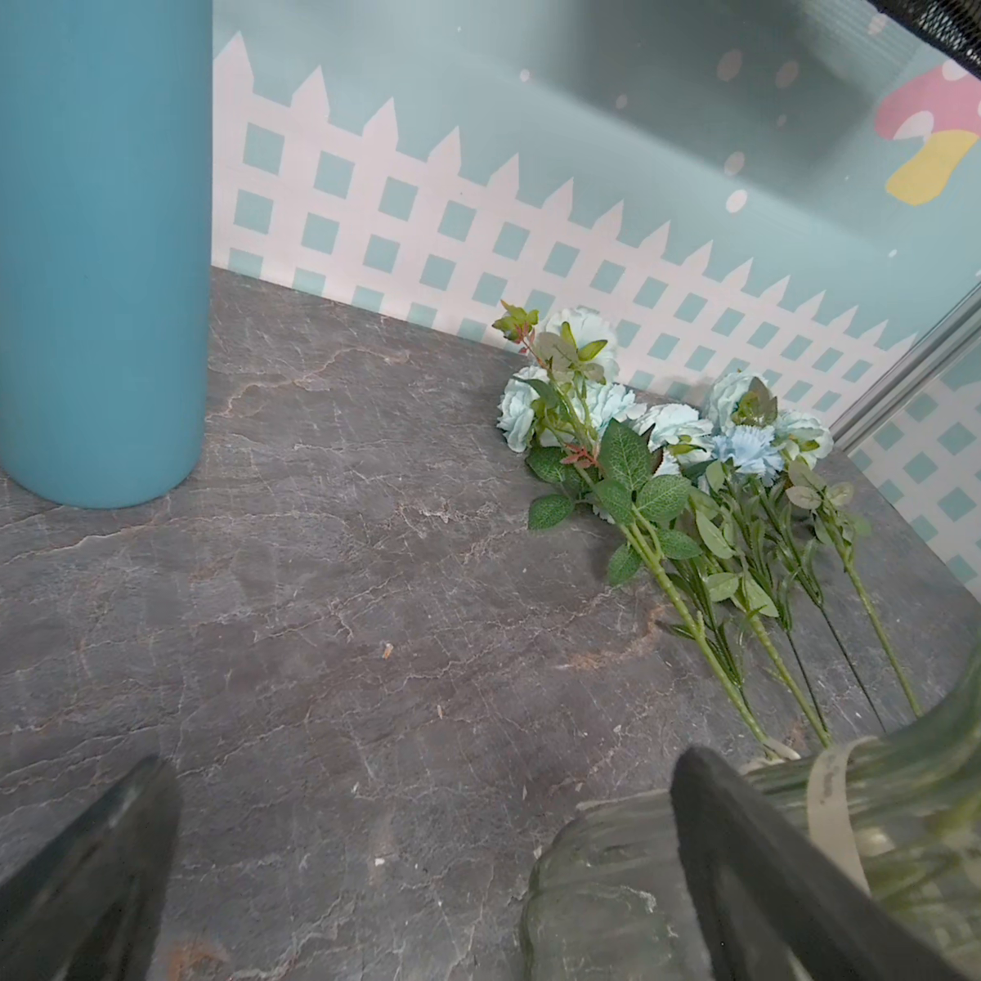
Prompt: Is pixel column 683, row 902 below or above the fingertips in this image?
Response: Below.

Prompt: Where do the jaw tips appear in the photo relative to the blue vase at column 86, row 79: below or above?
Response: Below.

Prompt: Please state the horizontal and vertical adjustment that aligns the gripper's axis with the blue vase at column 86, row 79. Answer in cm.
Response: 10cm left, then 11cm up.

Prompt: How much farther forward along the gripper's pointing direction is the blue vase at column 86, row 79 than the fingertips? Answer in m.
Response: ~0.14m.

